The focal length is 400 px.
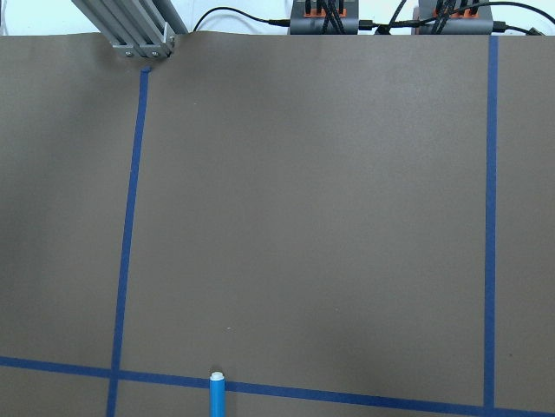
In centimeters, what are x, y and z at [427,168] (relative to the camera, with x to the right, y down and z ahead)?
(16.3, -4.2, 43.6)

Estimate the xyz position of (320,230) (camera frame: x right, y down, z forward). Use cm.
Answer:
(4.7, 2.6, 44.0)

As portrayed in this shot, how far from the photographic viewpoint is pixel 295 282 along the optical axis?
43.5cm

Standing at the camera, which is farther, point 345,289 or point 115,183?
point 115,183

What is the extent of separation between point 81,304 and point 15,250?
108 millimetres

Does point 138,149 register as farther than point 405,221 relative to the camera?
Yes

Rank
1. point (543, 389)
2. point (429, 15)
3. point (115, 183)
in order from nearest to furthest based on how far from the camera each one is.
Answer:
point (543, 389)
point (115, 183)
point (429, 15)

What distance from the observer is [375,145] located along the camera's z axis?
0.446m

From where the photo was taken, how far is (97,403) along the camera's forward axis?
1.443 feet

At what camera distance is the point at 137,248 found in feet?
1.508

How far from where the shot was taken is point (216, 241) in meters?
0.451

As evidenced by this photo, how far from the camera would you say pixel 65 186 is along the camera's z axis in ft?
1.574

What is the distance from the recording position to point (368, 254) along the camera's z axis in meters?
0.431

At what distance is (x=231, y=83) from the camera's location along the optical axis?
474 mm

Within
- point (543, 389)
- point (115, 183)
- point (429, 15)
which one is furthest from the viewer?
point (429, 15)

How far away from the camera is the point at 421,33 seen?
53.2 cm

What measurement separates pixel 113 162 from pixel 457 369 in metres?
0.443

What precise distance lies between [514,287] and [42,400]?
0.527m

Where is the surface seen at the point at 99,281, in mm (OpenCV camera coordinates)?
(-205, 86, 459)

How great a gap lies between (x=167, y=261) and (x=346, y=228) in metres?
0.204

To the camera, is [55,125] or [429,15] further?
[429,15]

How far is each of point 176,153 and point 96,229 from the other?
0.423 feet

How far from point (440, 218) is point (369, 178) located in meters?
0.085
